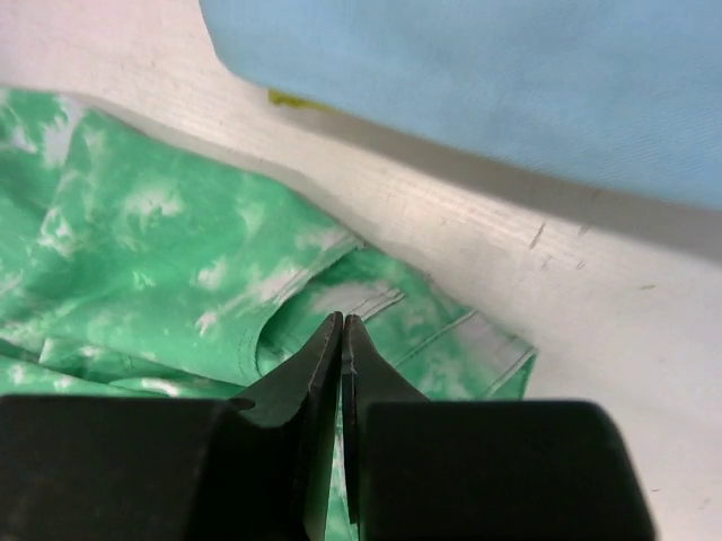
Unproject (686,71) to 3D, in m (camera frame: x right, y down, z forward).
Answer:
(0.102, -0.065, 0.137)

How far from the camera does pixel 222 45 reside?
0.680ft

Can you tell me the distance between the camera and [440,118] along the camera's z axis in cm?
17.4

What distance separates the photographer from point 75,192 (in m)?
0.266

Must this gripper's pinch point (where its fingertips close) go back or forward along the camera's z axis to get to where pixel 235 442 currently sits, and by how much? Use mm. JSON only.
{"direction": "back", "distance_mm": 112}

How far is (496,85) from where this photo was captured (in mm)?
160

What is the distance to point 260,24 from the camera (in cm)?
19.7

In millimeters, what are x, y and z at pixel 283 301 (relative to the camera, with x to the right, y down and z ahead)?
(-39, 12, 223)

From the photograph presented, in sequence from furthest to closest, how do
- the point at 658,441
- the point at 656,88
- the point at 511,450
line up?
1. the point at 658,441
2. the point at 656,88
3. the point at 511,450

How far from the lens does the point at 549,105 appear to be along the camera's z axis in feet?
0.509

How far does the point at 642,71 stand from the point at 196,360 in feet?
0.728

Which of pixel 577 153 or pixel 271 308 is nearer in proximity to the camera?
pixel 577 153

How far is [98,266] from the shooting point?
28.9 cm

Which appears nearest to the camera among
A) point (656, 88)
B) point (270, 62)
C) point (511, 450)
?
point (511, 450)

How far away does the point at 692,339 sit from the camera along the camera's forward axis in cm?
23.6

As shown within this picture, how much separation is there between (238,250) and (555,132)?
18.1 cm

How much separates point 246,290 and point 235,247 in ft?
0.117

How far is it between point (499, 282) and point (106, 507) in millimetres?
247

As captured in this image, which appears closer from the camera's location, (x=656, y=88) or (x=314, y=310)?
(x=656, y=88)

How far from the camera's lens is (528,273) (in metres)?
0.253

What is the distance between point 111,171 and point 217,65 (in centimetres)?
9.7

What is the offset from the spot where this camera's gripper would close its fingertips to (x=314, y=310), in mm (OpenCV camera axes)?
(-18, 1, 82)

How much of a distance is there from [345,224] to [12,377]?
22.9 cm

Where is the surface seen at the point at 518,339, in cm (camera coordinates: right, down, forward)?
(8.6, 3.4, 24.2)

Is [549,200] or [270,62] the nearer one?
[270,62]

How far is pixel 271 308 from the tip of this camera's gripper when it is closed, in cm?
8.2

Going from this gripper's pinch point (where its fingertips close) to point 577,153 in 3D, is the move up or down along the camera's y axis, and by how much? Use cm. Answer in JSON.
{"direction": "up", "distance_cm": 6.1}
